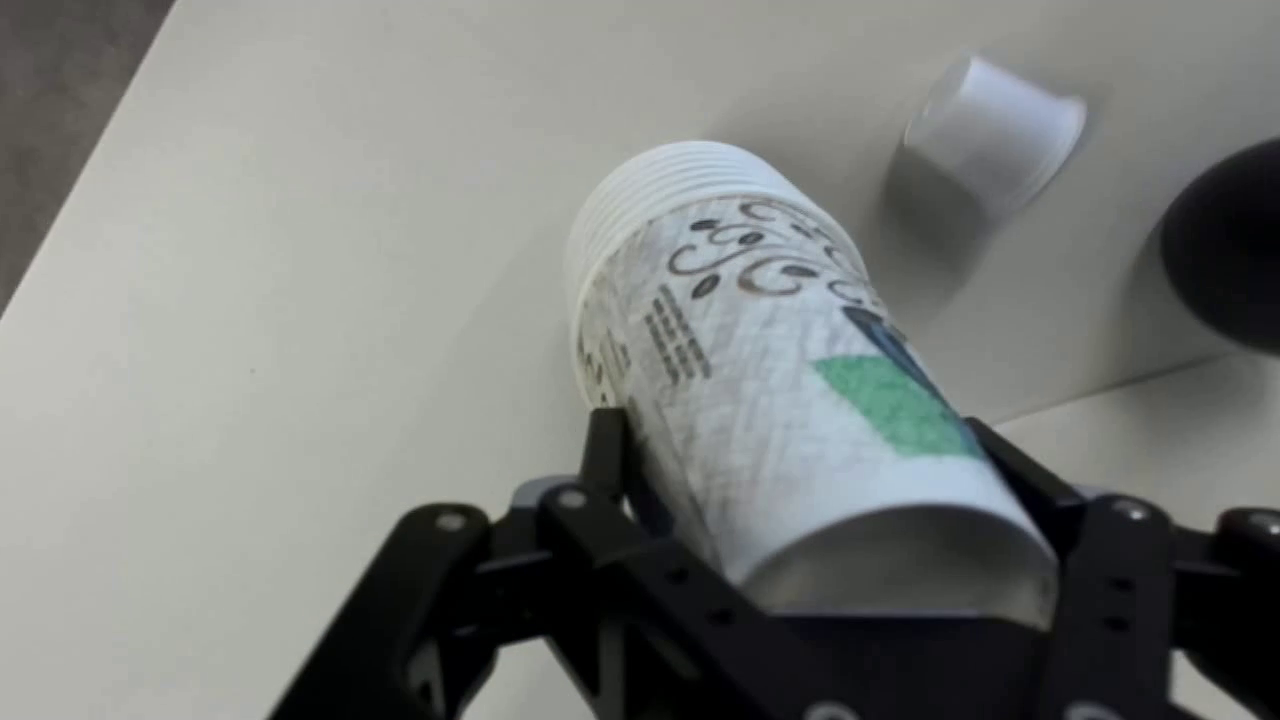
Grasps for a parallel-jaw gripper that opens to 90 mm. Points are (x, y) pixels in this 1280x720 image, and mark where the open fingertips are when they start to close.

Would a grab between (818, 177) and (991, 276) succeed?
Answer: No

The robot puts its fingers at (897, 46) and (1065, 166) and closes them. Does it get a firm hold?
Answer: Yes

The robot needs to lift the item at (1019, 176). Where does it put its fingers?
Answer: [[907, 193], [1072, 80]]

